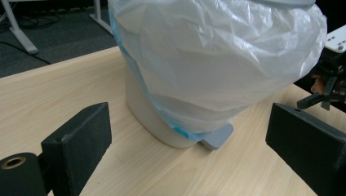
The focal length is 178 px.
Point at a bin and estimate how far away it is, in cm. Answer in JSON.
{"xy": [212, 69], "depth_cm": 14.6}
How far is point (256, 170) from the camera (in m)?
0.31
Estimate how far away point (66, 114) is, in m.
0.31
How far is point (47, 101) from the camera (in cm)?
31.8
